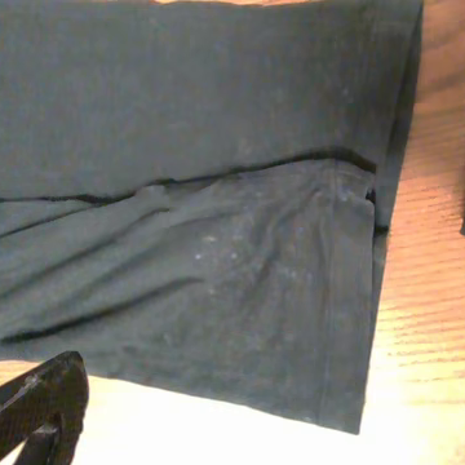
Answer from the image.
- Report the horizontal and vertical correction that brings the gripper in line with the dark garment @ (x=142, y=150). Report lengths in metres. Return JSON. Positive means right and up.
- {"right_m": -0.095, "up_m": 0.007}
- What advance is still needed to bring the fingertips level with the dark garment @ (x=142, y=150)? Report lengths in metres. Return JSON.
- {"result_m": 0.193}
